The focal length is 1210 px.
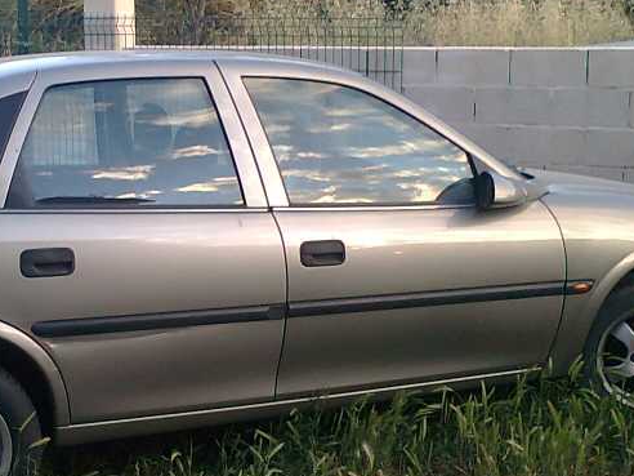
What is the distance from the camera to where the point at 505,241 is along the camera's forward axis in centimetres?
480

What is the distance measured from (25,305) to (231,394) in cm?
86

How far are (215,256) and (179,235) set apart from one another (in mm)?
147

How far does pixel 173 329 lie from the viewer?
4.18 metres

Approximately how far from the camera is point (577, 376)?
5.14 m

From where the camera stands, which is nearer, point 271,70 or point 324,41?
point 271,70

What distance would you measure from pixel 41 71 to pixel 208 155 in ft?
2.20

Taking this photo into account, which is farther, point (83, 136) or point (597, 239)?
point (597, 239)

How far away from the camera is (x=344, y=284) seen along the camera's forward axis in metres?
4.45

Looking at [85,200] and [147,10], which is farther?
[147,10]

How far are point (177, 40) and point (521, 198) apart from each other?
5917 mm

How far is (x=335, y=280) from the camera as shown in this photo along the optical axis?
4434mm

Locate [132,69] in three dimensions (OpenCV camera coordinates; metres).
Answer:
(-0.68, -0.62, 4.42)

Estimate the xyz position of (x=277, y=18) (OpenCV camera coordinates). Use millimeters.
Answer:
(-343, -1908, 10541)

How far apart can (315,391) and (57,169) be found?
1.27 m

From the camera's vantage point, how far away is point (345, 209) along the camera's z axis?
454cm

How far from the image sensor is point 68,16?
1828cm

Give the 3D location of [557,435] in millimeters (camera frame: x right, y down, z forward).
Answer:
(879, 725, 4588)

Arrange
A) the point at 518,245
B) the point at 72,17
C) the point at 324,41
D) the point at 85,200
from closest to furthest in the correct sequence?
the point at 85,200
the point at 518,245
the point at 324,41
the point at 72,17

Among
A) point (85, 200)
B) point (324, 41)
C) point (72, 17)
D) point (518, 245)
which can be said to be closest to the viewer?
point (85, 200)

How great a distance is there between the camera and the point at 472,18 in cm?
1072

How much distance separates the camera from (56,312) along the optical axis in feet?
13.0

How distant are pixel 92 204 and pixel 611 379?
2.39 m
